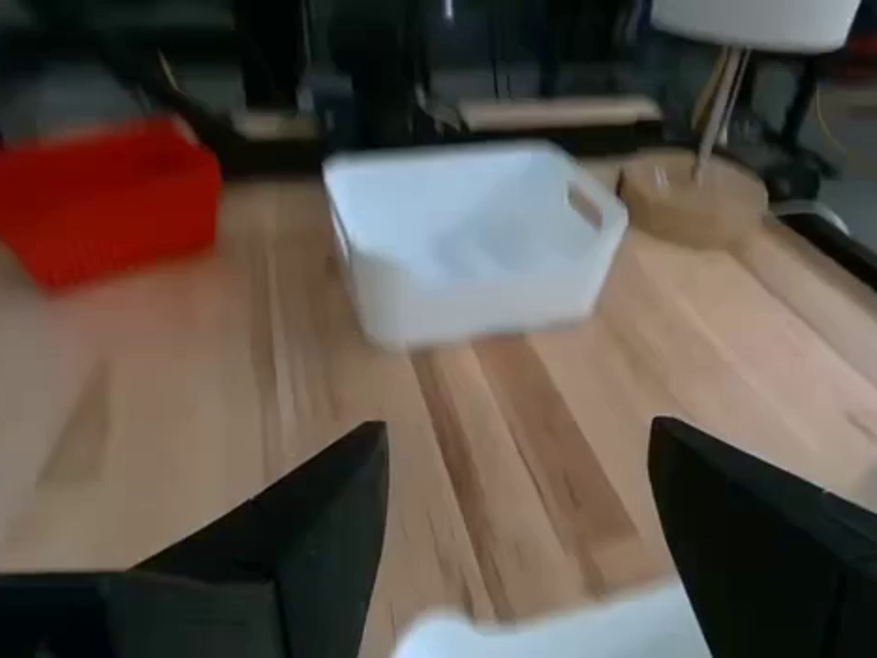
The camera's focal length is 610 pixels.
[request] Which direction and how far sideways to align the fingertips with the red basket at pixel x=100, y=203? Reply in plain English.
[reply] Taken left-right from the claw, the red basket at pixel x=100, y=203 is located 10.6 inches to the left.
